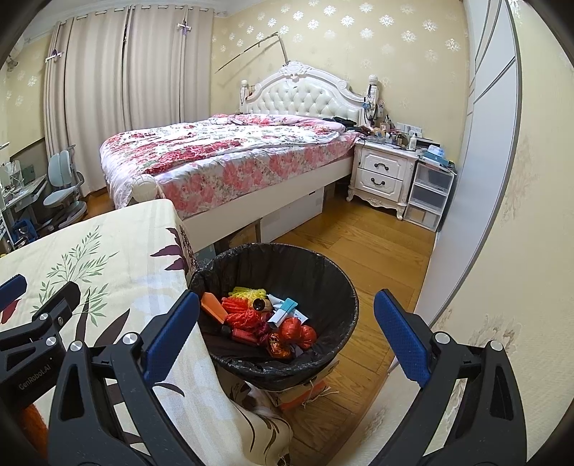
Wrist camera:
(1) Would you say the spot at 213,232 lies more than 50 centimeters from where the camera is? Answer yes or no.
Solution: yes
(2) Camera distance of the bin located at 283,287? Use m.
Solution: 0.442 meters
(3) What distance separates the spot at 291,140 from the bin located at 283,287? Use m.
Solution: 0.997 meters
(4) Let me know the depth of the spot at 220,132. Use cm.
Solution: 132.0 centimeters
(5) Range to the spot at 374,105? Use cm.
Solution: 172.6 centimeters
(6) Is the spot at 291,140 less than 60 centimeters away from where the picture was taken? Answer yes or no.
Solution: no
